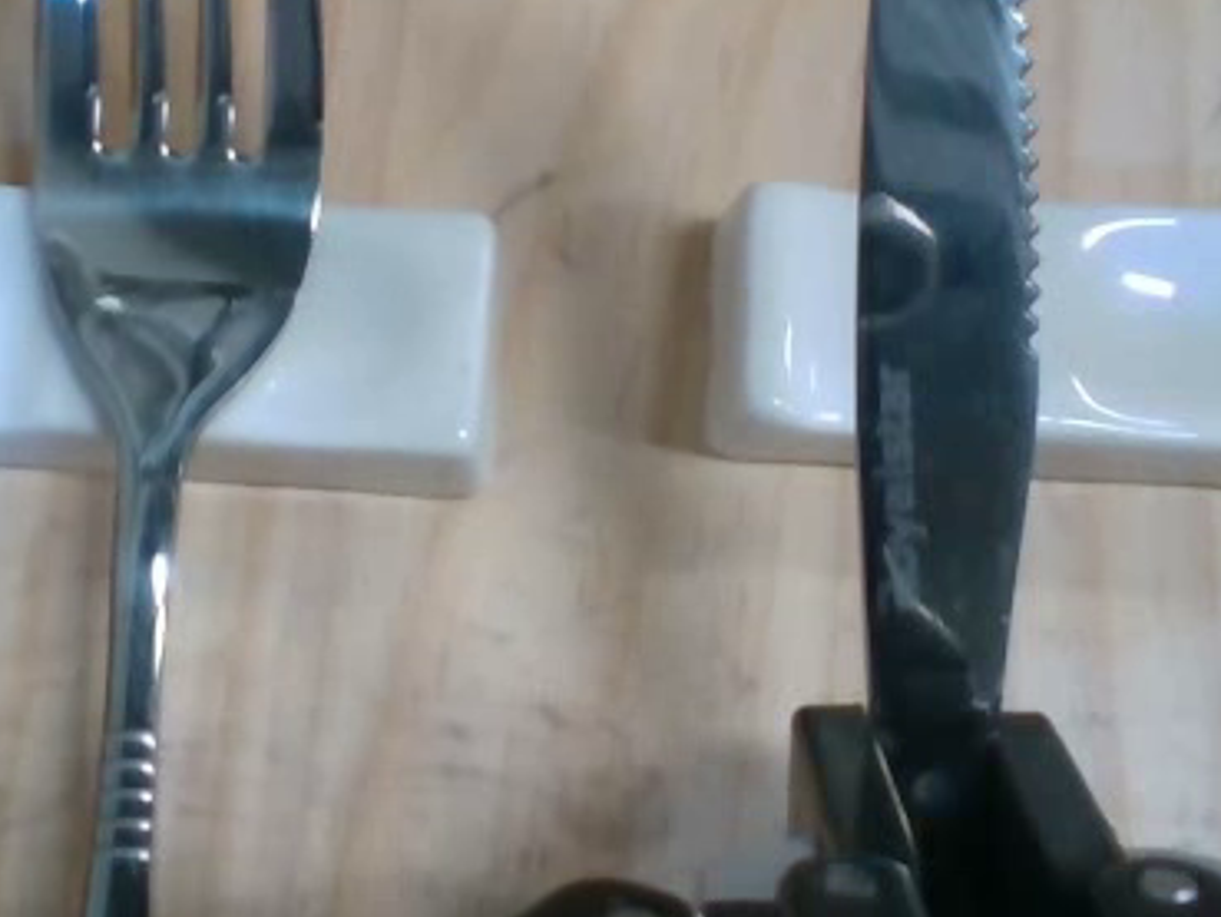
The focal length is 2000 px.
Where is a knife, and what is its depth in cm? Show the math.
Pixel: (948, 382)
Endpoints: (858, 276), (1027, 276)
Apparent size = 1027 - 858 = 169 px
Real size ≈ 1.4 cm
Distance from the camera = focal length · real size / apparent size = 2000 · 1.4 / 169 = 16.6 cm
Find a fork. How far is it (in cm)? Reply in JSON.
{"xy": [177, 249], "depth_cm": 22.4}
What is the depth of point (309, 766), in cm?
23.7
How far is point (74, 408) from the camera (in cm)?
23.2
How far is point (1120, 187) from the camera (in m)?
0.263
